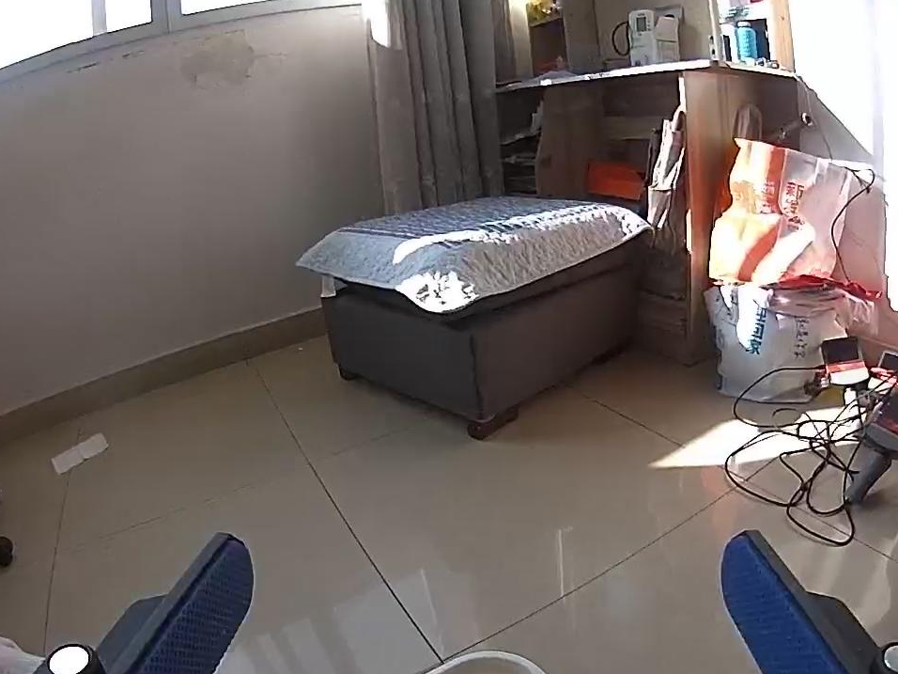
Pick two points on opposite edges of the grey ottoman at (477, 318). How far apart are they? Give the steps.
Physical size ~ 76.0 cm
Edge pixels: (331, 346), (637, 288)
Size in the image = sqrt((637 - 331)**2 + (346 - 288)**2) = 311 px
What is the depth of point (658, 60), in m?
1.40
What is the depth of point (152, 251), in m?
1.48
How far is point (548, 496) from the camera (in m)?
0.95
